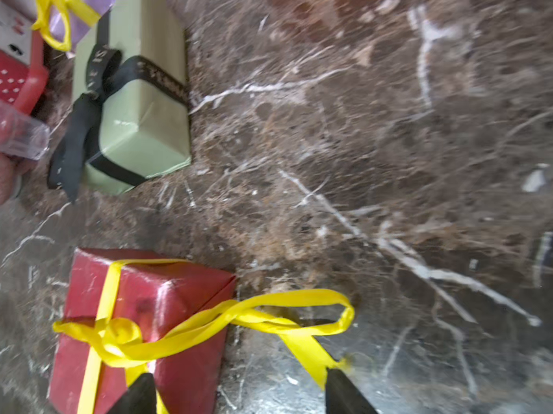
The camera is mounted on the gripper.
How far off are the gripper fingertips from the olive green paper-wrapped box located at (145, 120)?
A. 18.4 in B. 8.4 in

B. 8.4 in

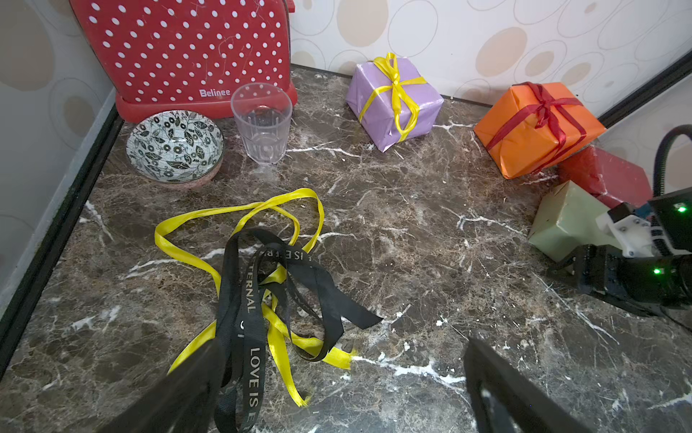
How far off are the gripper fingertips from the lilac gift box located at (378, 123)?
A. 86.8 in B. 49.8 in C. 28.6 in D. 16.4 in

D. 16.4 in

